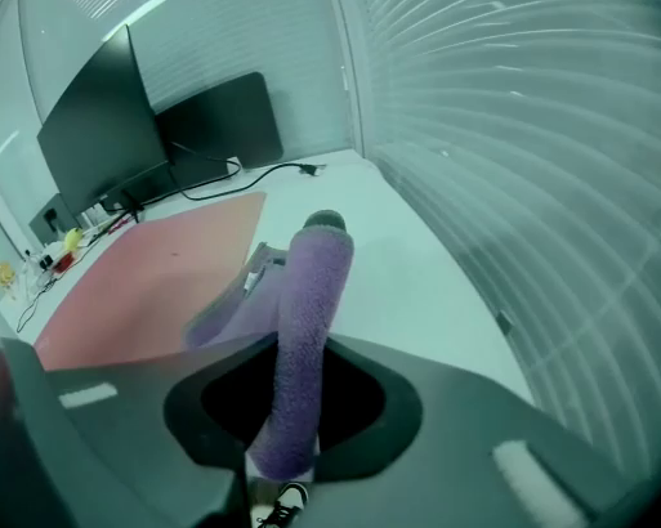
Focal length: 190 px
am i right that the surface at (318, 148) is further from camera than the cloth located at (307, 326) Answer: Yes
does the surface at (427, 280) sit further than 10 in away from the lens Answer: No
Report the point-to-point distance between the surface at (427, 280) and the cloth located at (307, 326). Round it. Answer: 5 in
